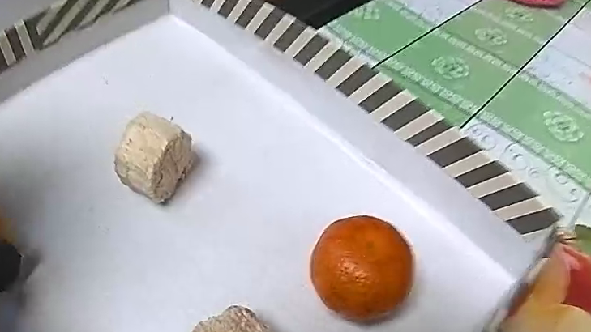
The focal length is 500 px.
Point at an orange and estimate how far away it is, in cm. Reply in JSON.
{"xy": [361, 260], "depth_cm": 14.1}
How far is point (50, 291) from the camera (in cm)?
16.7
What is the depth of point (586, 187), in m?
0.185
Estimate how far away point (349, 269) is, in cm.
14.2
